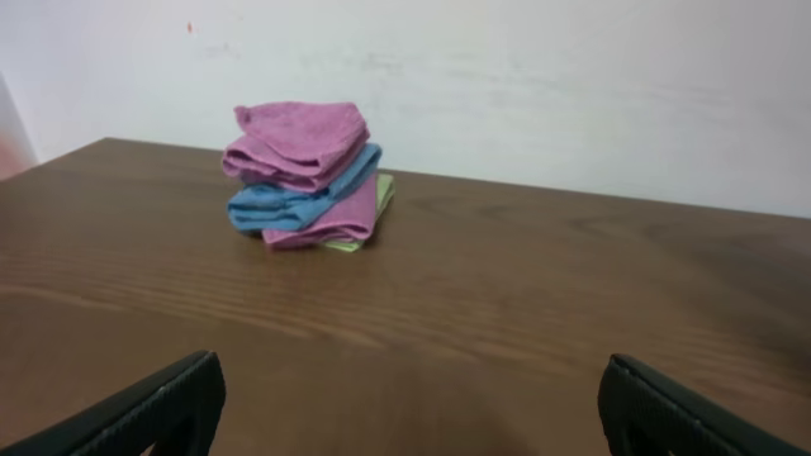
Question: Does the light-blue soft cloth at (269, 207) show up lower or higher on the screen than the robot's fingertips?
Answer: Higher.

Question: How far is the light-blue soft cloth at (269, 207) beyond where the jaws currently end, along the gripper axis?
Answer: Approximately 30.2 centimeters.

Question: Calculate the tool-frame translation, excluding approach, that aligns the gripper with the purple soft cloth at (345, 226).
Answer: Left: 6.3 centimeters, then down: 10.8 centimeters.

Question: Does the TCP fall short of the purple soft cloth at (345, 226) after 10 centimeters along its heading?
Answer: Yes.

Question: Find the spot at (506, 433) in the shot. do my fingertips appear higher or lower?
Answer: Higher.

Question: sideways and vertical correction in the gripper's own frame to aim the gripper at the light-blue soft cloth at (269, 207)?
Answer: Left: 13.7 centimeters, then down: 8.7 centimeters.

